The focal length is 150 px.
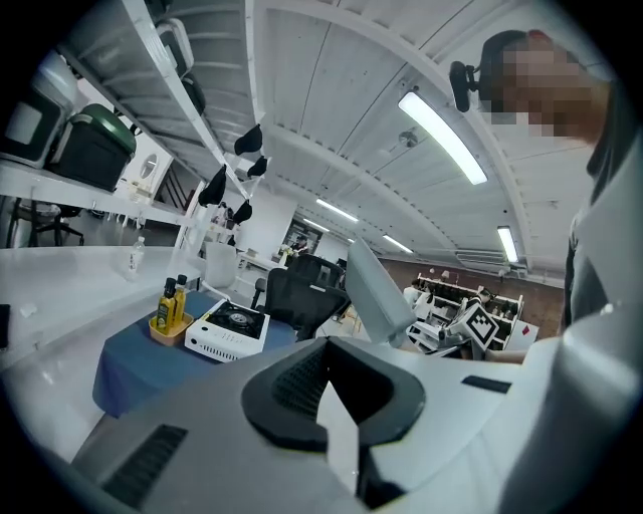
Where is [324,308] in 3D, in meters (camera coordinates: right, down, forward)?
(0.001, 0.321, 0.945)

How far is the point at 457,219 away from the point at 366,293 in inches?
135.08

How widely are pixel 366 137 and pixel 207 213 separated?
2.288 meters

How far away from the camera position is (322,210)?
441.9 cm

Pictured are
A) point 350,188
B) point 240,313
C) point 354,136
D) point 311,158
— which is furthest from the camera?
point 350,188

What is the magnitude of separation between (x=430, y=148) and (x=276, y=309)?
2.376 metres

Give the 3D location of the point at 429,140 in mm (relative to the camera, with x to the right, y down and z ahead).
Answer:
(1235, -1395, 1282)

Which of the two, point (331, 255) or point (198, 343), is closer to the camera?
point (198, 343)

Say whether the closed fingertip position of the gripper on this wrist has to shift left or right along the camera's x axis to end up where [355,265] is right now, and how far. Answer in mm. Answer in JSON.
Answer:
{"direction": "right", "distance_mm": 47}

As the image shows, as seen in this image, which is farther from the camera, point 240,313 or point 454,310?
point 454,310

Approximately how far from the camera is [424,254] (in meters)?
4.208

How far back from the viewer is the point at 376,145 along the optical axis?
1787mm

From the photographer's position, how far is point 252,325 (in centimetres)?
57.5

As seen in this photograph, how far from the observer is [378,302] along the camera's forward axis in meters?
0.217

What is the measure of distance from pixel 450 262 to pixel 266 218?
5.684 meters

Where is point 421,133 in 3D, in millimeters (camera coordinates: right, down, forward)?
(1110, -1437, 1245)

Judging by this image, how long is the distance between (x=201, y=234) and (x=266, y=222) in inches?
115.37

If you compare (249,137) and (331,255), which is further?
(331,255)

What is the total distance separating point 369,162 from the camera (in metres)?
2.201

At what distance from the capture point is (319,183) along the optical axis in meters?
3.545

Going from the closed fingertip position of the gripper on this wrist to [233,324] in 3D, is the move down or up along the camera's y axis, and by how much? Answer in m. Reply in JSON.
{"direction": "down", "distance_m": 0.205}

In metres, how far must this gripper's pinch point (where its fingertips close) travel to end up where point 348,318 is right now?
3.418

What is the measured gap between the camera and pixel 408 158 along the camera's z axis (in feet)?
5.682

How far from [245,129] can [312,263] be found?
4.167 feet

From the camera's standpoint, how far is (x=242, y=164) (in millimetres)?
3511

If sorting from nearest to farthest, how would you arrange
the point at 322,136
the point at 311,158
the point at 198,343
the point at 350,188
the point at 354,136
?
the point at 198,343 < the point at 354,136 < the point at 322,136 < the point at 311,158 < the point at 350,188

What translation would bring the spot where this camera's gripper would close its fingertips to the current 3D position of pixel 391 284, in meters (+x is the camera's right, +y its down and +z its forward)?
(0.095, -0.014, 0.109)
